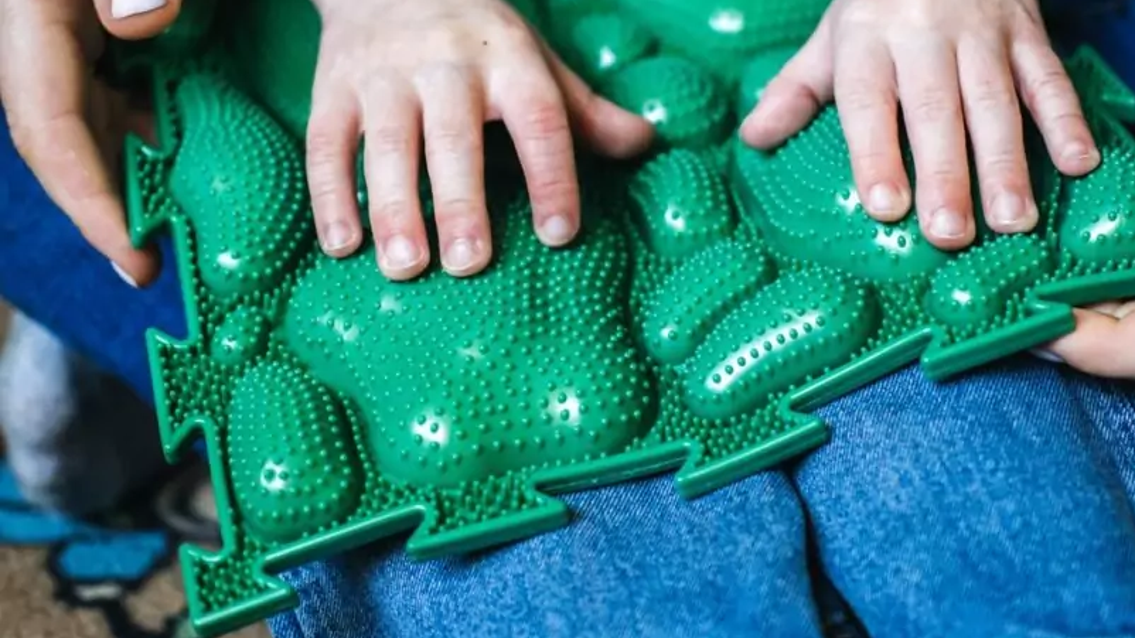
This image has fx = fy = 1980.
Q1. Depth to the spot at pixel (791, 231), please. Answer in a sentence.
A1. The spot at pixel (791, 231) is at a depth of 53.1 centimetres.

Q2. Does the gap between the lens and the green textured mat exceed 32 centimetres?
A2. Yes

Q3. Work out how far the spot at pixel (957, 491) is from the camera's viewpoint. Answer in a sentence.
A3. The spot at pixel (957, 491) lies at roughly 49.0 centimetres from the camera.

